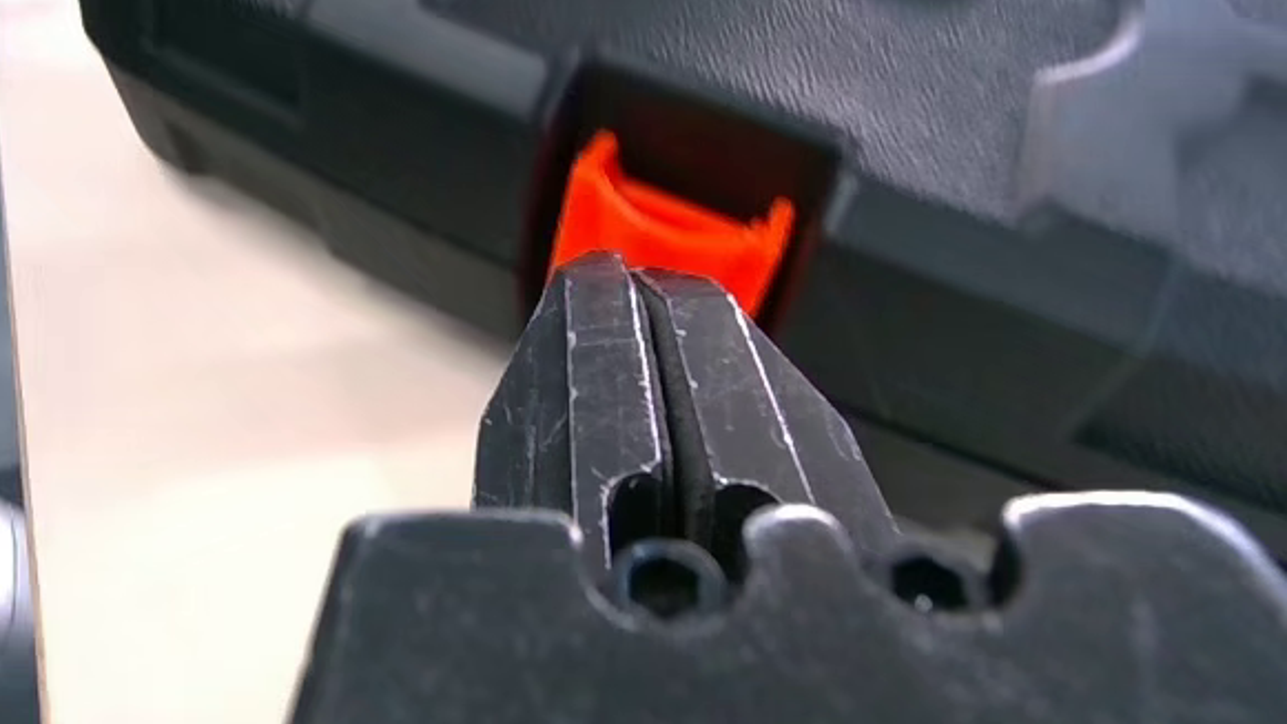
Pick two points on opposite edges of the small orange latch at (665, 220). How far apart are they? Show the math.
Real size ≈ 3.3 cm
Edge pixels: (565, 197), (785, 248)
Size in pixels = √((785 − 565)² + (248 − 197)²) = 226 px
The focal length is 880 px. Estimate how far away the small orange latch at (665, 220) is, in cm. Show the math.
Distance = focal length × real size ÷ size in pixels = 880 × 3.3 ÷ 226 = 12.8 cm
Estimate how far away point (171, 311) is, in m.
0.187
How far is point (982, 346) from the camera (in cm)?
11.9
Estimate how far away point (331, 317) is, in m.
0.189
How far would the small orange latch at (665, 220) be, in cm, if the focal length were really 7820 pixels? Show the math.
Distance = focal length × real size ÷ size in pixels = 7820 × 3.3 ÷ 226 = 114.2 cm
